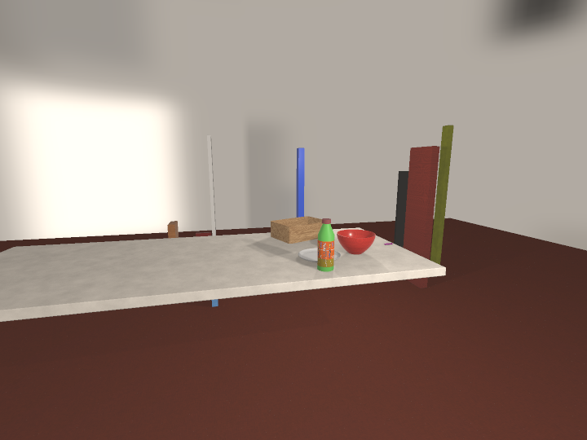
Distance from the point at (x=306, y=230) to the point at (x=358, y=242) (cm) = 30.7
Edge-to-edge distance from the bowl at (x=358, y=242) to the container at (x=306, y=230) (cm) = 17.8
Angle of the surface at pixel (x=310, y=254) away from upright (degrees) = 87
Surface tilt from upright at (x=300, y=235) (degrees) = 0
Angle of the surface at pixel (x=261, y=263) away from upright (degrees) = 90
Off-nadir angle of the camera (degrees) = 79
